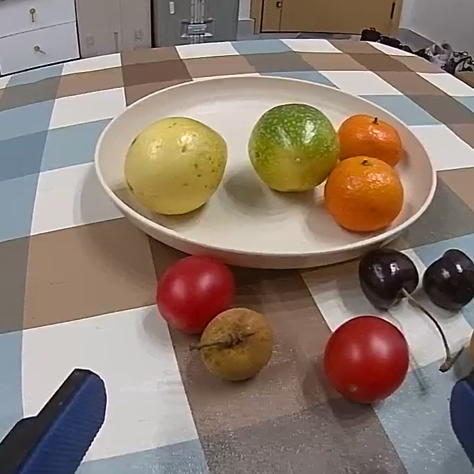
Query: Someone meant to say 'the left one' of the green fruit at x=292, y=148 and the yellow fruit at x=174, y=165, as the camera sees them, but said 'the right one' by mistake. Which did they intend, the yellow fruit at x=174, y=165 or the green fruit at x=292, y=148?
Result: the yellow fruit
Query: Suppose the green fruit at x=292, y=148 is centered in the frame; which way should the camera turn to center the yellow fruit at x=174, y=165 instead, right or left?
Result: left
